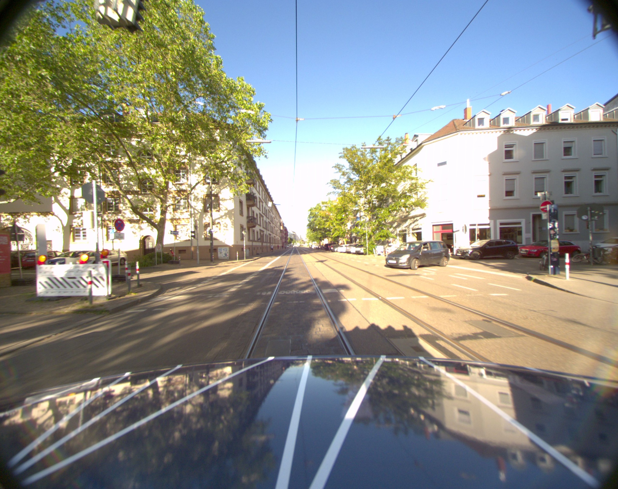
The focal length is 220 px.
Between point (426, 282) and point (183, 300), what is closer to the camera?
point (183, 300)

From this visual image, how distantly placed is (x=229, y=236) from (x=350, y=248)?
1778cm

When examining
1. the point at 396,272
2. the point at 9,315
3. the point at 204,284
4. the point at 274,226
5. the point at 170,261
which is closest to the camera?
the point at 9,315

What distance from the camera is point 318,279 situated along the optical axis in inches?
408

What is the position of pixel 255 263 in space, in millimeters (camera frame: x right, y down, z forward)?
(-5130, 1573, 20229)

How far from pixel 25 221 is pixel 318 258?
104 feet

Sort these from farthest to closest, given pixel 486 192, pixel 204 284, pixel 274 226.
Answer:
pixel 274 226 → pixel 486 192 → pixel 204 284

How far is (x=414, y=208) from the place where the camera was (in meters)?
26.0

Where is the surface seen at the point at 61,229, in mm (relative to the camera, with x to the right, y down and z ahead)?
(-26945, -1871, 23525)

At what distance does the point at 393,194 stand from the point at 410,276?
51.9 ft

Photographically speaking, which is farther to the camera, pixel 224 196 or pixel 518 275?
pixel 224 196

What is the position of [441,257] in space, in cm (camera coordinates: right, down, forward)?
(786, 64, 1297)

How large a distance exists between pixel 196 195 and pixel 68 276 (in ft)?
65.2

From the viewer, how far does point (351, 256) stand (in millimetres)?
28159

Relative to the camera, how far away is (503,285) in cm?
811

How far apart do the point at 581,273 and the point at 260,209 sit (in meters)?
40.0

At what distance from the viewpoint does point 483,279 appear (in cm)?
960

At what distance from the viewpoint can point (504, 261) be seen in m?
16.2

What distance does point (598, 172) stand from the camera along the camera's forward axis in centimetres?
2062

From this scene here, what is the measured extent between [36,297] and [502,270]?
67.9 ft

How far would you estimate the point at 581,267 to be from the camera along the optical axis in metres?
12.6

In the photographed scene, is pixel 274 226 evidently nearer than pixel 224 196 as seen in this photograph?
No

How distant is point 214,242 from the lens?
24.5m
